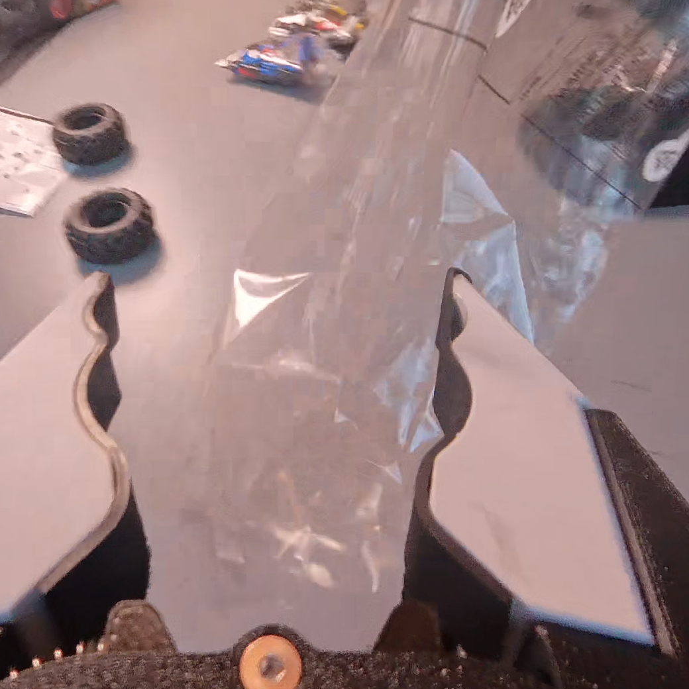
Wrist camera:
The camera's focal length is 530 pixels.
In this image, the depth of pixel (386, 390) is roughly 27.6 cm.
Ranking pixel (367, 527) and pixel (102, 302) by depth, the farther comes out as pixel (367, 527).
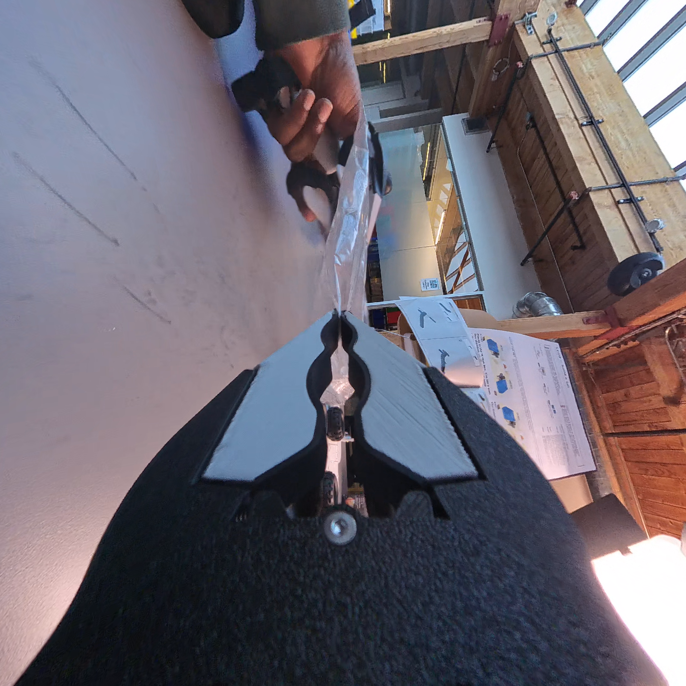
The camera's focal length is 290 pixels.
In this image, the depth of pixel (28, 593) is roughly 8.1 cm.
Ranking pixel (79, 273) and pixel (588, 353) by depth, the farther comes out as pixel (588, 353).
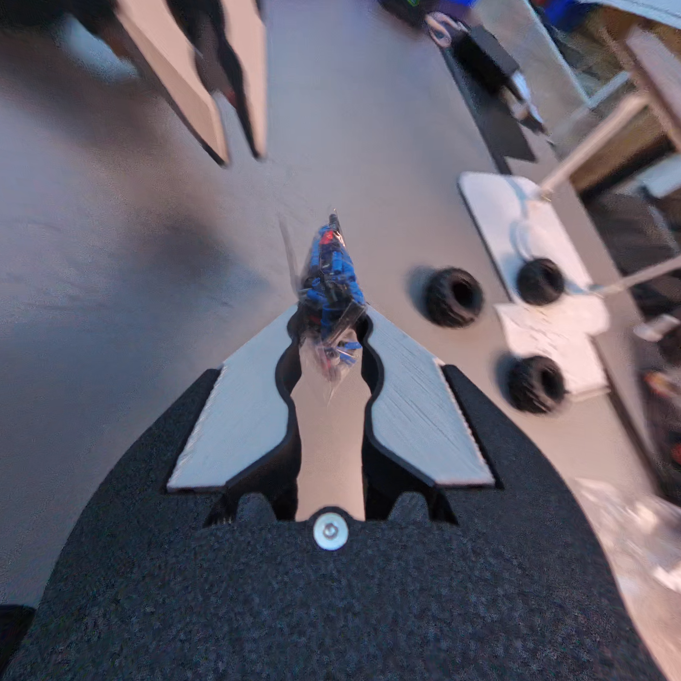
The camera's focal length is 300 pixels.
In this image, the depth of pixel (332, 92) is roughly 31.3 cm.
Ranking pixel (430, 317) and pixel (647, 211) by depth, the farther comes out as pixel (647, 211).
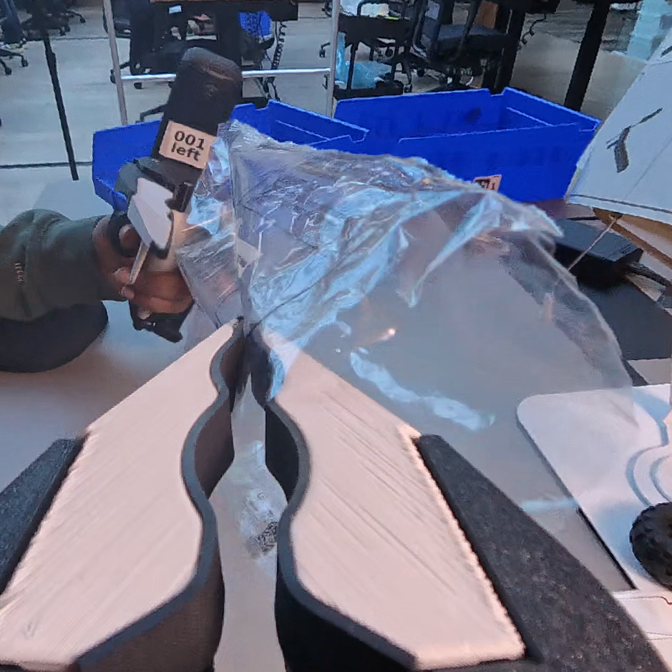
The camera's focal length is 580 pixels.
In this image, the depth of pixel (616, 450) is roughly 43.9 cm.
Ranking pixel (303, 91) and pixel (149, 164) by depth, the farther comes out as pixel (303, 91).
